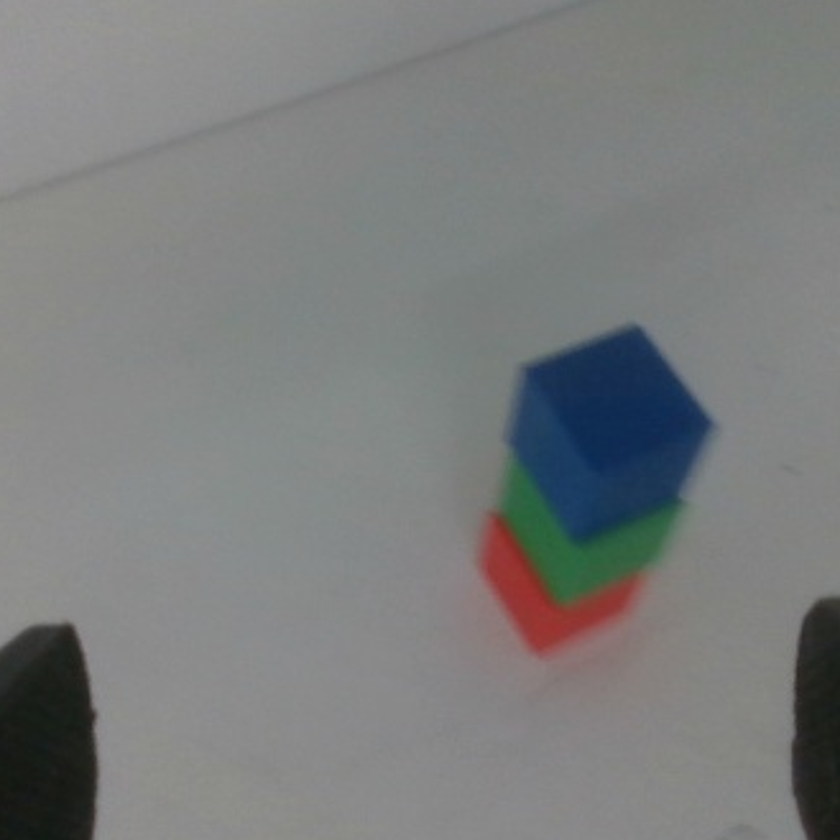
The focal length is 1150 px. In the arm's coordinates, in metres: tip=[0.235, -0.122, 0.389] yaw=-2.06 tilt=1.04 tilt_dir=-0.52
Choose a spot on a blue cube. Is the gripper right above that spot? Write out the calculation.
Blue cube: at (611, 422)
Going straight down, the gripper lands: below the image
Offset right in the image: about 0.072 m
Offset up in the image: about 0.186 m
Image right, in the arm's axes = (cos(yaw), sin(yaw)) = (cos(-2.06), sin(-2.06)) = (-0.470, -0.883)
Image up, in the arm's axes = (-sin(yaw), cos(yaw)) = (0.883, -0.470)
Move = offset right * image right + offset up * image up = 0.072 * (-0.470, -0.883) + 0.186 * (0.883, -0.470) = (0.130, -0.151) m
Target = tip + move = (0.235, -0.122) + (0.130, -0.151) = (0.365, -0.273) m
Distance to move = sqrt(0.130^2 + (-0.151)^2) = 0.199 m
Lined up (within 0.02 m)? 0.199 >= 0.02, so no
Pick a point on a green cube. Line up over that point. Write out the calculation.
Green cube: at (601, 560)
Going straight down, the gripper lands: below the image
Offset right in the image: about 0.076 m
Offset up in the image: about 0.172 m
Image right, in the arm's axes = (cos(yaw), sin(yaw)) = (cos(-2.06), sin(-2.06)) = (-0.470, -0.883)
Image up, in the arm's axes = (-sin(yaw), cos(yaw)) = (0.883, -0.470)
Move = offset right * image right + offset up * image up = 0.076 * (-0.470, -0.883) + 0.172 * (0.883, -0.470) = (0.116, -0.148) m
Target = tip + move = (0.235, -0.122) + (0.116, -0.148) = (0.351, -0.270) m
Distance to move = sqrt(0.116^2 + (-0.148)^2) = 0.188 m
Already lined up (within 0.02 m)? 0.188 >= 0.02, so no
